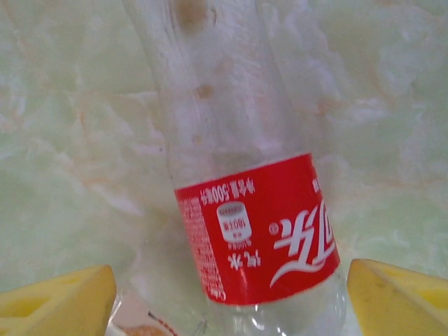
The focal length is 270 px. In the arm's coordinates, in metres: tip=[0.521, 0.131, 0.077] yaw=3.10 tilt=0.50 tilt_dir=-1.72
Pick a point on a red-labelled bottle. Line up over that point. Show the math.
Red-labelled bottle: pixel (258, 231)
Spot straight below the gripper: (231, 275)
Error right in the image ≈ 0.009 m
Error up in the image ≈ 0.014 m
Image right, in the arm's axes = (cos(yaw), sin(yaw)) = (cos(3.10), sin(3.10)) = (-0.999, 0.042)
Image up, in the arm's axes = (-sin(yaw), cos(yaw)) = (-0.042, -0.999)
Move = error right · image right + error up · image up = 0.009 · (-0.999, 0.042) + 0.014 · (-0.042, -0.999) = (-0.010, -0.014) m
Goal = tip + move = (0.521, 0.131) + (-0.010, -0.014) = (0.511, 0.117) m
Distance to move = √((-0.010)² + (-0.014)²) = 0.017 m
Lined up already (within 0.02 m)? 0.017 < 0.02, so yes
